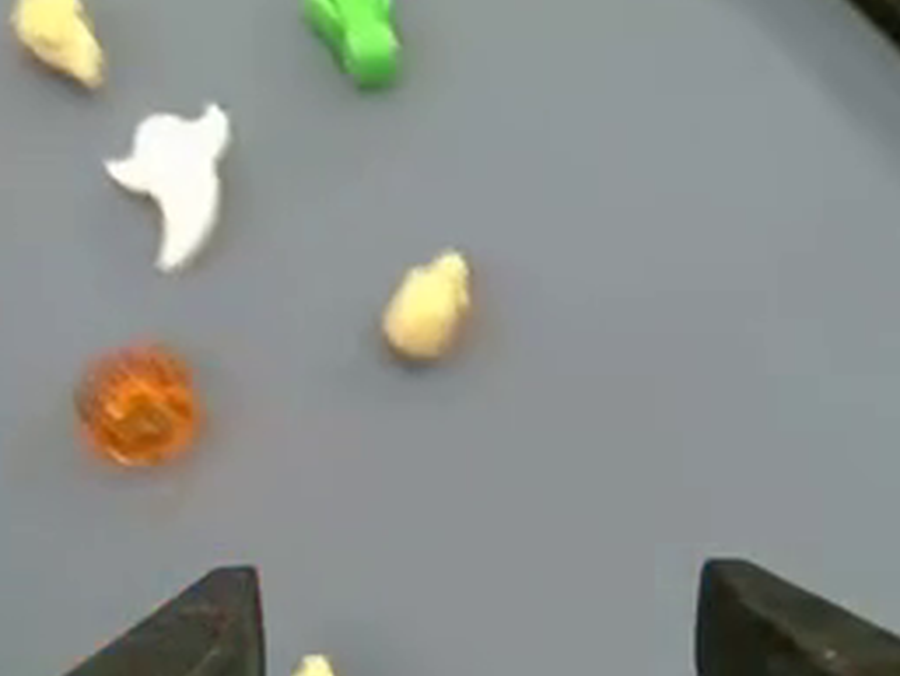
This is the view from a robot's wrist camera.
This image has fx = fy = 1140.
In image terms, the vertical direction the white ghost must move to reach the orange pumpkin is down.
To be in the horizontal centre of the wrist-camera image, the orange pumpkin would need to be nudged to the right.
